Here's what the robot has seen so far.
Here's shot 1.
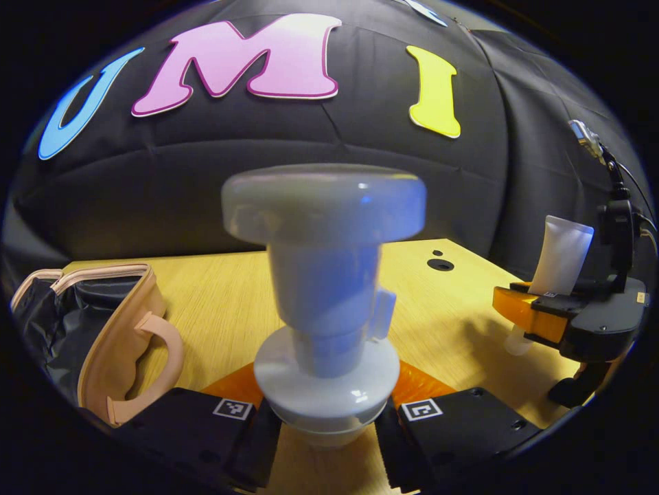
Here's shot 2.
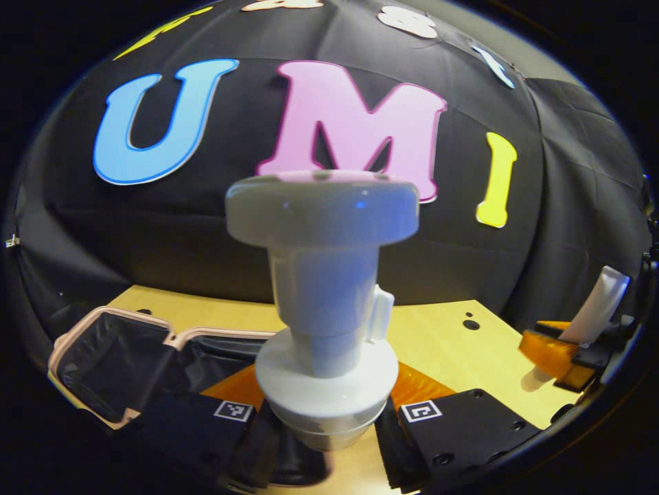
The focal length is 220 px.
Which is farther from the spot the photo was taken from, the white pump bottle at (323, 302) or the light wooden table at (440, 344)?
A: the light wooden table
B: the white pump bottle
A
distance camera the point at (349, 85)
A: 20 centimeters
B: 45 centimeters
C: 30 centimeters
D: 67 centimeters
C
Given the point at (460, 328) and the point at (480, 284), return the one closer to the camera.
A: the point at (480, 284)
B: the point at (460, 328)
B
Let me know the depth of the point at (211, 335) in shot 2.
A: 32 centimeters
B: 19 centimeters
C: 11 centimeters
A
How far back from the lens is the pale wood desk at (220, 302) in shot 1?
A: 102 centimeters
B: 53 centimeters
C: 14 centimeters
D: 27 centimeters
D
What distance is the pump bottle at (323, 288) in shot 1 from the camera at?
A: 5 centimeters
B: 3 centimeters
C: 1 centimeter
A
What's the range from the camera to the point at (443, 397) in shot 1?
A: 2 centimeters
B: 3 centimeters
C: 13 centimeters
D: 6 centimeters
D
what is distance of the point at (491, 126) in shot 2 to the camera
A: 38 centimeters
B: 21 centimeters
A
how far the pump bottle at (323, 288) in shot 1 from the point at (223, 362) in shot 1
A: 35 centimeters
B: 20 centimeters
B
